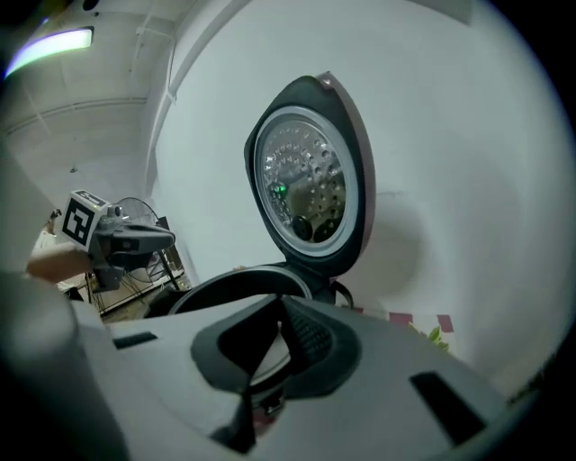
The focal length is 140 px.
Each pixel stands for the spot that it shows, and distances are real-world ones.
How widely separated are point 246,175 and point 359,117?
0.392 meters

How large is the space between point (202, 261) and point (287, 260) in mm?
893

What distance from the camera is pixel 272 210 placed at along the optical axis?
29.7cm

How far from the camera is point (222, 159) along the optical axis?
1.538 ft

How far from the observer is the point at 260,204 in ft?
1.022

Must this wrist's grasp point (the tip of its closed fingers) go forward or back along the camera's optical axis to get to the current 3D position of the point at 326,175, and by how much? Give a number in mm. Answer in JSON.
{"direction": "forward", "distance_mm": 40}

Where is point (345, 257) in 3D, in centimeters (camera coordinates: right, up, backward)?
(7.4, -3.3, -15.4)

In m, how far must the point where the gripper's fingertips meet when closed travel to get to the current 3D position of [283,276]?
0.127

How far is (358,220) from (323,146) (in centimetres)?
8.6

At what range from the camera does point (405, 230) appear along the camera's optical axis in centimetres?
22.5

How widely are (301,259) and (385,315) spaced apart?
12.08 inches

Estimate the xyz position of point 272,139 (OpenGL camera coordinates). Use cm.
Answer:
(-1.8, 14.7, -19.4)

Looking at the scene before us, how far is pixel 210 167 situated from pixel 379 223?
65.6 cm

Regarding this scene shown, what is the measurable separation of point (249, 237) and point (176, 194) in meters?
0.876

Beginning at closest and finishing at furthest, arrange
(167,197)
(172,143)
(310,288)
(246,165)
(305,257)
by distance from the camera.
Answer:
(310,288)
(305,257)
(246,165)
(172,143)
(167,197)

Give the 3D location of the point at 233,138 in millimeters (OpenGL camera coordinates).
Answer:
(-174, 323, -405)

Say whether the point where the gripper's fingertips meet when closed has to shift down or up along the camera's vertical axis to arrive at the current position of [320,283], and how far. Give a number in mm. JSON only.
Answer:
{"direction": "down", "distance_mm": 31}

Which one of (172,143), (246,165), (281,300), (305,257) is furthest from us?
(172,143)

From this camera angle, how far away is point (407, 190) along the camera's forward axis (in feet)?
0.667

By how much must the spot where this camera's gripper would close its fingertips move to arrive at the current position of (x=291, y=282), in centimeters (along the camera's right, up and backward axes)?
(2.0, -3.3, -11.3)

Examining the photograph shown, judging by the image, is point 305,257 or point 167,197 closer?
point 305,257

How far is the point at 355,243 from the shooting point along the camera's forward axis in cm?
13.4

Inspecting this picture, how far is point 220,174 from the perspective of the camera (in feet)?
1.634

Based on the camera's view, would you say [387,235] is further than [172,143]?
No

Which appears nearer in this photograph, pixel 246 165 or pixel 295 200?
pixel 295 200

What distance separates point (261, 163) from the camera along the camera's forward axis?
25.0 cm

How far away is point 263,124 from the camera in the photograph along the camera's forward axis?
186mm
